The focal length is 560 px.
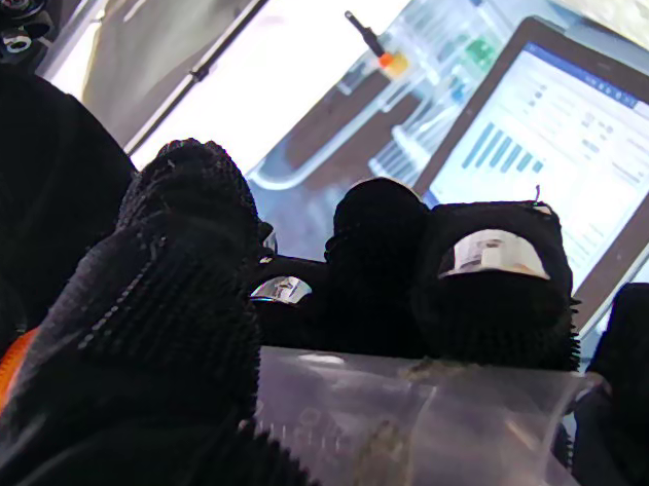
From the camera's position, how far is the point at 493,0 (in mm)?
987

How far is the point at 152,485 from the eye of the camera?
5.6 cm

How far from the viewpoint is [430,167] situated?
0.910 metres

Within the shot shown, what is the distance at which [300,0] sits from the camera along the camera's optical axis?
142.7 cm

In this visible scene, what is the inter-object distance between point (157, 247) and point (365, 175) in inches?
36.57

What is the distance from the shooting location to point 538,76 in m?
0.847

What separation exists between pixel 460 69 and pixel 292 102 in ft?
1.360

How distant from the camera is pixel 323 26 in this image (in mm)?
1303

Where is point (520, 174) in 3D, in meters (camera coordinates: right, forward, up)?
(0.282, 0.794, 0.098)

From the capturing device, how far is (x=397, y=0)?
1162 millimetres

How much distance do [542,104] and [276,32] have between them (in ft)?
2.701

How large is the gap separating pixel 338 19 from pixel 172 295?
1311mm

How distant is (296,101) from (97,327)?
47.85 inches

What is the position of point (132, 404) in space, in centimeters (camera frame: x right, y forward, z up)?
(-2.2, 6.6, -1.9)

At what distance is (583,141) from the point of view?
2.468 feet

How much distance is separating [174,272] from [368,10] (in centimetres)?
123.3

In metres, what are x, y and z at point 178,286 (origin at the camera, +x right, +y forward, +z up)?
(-0.020, 0.078, -0.006)

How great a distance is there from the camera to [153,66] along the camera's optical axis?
185.7cm
